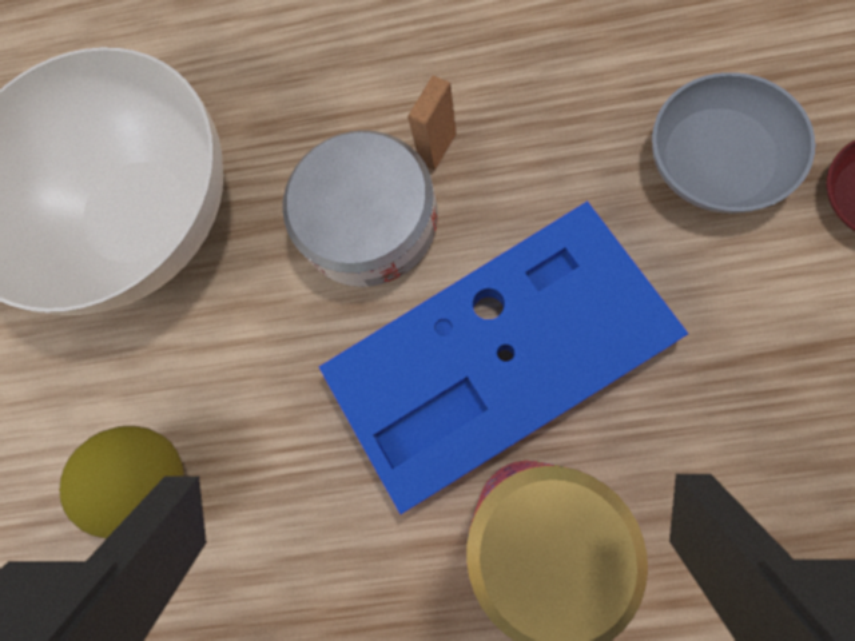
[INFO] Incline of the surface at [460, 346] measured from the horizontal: 0°
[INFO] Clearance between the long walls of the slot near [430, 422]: 0.8 inches
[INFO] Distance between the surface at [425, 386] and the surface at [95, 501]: 6.5 inches
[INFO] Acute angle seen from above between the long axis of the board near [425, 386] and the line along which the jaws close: 31°
